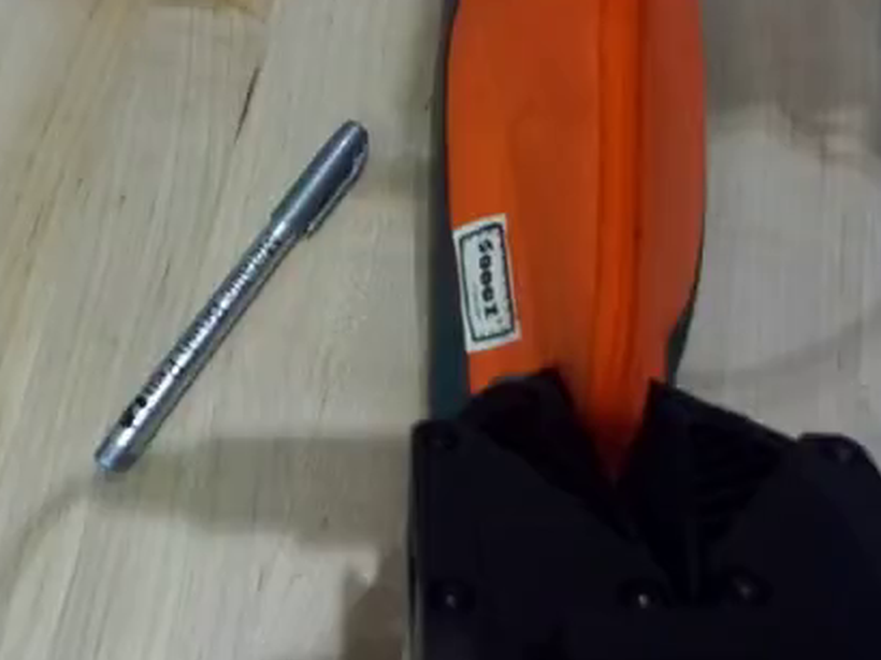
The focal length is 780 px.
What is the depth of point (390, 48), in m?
0.293
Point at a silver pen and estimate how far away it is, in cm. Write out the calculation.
Pixel: (327, 177)
Edges: (101, 467), (365, 130)
Apparent size = √((365 − 101)² + (467 − 130)²) = 428 px
Real size ≈ 14.2 cm
Depth = focal length × real size / apparent size = 780 × 14.2 / 428 = 25.9 cm
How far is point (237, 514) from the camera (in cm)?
24.9
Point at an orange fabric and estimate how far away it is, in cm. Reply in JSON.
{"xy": [576, 52], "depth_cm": 18.8}
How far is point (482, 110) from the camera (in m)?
0.212
